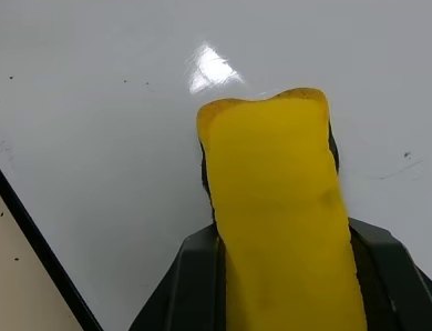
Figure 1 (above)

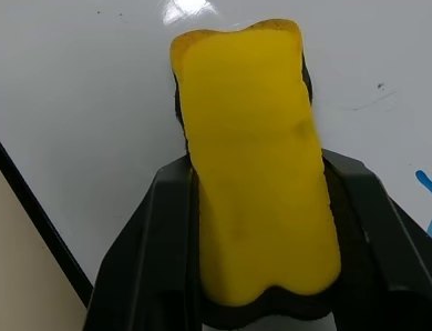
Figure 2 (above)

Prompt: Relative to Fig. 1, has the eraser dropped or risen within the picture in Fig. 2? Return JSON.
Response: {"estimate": "risen"}

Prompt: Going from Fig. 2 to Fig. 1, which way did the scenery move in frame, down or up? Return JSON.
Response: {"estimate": "down"}

